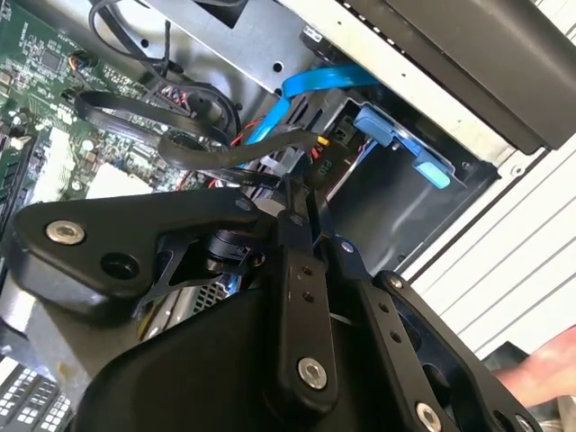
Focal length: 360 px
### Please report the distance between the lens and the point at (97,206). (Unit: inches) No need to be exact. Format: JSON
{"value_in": 3}

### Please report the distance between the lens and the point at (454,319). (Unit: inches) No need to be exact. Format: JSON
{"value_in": 16}

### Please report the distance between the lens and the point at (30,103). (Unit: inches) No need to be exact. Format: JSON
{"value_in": 11}

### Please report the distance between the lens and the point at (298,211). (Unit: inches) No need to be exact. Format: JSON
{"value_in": 5}

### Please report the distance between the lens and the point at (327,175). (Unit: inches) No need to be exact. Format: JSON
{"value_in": 6}

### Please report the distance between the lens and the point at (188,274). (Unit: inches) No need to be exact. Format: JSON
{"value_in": 4}

